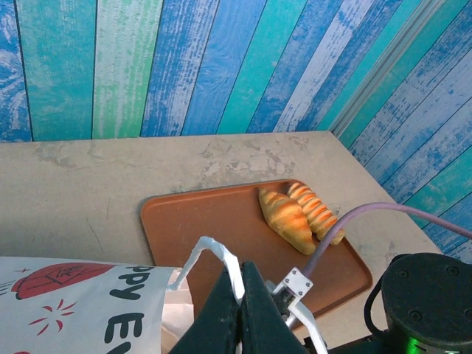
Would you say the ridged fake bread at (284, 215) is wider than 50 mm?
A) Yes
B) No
A
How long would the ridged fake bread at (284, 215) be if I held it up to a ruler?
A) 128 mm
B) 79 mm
A
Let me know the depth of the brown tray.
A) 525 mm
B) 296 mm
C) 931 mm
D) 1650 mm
A
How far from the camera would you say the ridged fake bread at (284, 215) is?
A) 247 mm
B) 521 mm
B
